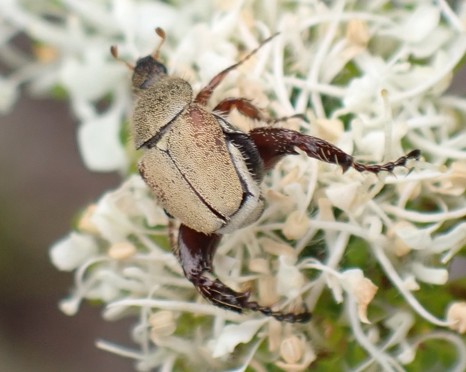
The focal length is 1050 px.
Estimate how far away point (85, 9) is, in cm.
4.6
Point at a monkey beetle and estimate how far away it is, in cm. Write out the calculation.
Location: (213, 168)
Edge pixels: (157, 30), (296, 319)
Size in pixels = sqrt((296 - 157)**2 + (319 - 30)**2) = 321 px
Real size ~ 1.1 cm
Depth = focal length * real size / size in pixels = 1050 * 1.1 / 321 = 3.6 cm
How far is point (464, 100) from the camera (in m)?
0.040
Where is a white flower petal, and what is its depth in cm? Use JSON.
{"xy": [102, 143], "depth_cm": 4.6}
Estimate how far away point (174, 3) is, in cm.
4.6
